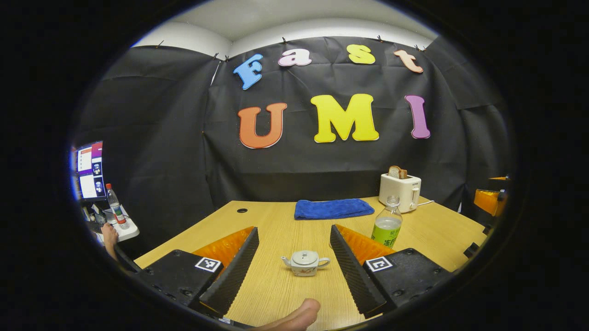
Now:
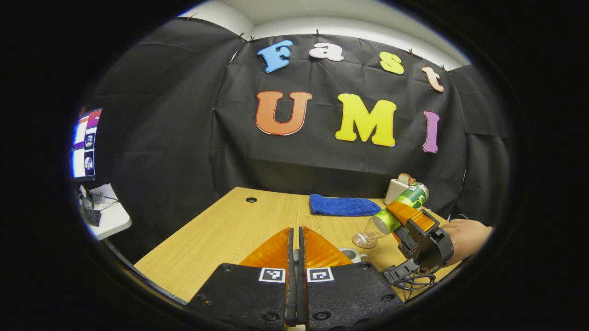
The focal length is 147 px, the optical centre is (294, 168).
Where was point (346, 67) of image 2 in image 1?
[315, 69]
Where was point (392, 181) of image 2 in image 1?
[382, 176]
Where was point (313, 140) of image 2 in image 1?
[293, 147]
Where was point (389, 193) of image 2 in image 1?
[382, 189]
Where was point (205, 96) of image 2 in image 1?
[192, 122]
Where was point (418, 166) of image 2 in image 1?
[413, 155]
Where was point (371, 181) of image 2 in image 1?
[361, 179]
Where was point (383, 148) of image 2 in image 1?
[367, 143]
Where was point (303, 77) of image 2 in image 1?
[277, 88]
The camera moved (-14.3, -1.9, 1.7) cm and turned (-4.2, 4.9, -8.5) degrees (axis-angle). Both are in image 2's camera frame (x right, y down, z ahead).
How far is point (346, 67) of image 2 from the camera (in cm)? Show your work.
In image 1: (315, 69)
Lens distortion: too large to triangulate
Estimated depth ≈ 66.5 cm
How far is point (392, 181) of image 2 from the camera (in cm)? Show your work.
In image 1: (382, 176)
Lens distortion: too large to triangulate
Estimated depth ≈ 63.7 cm
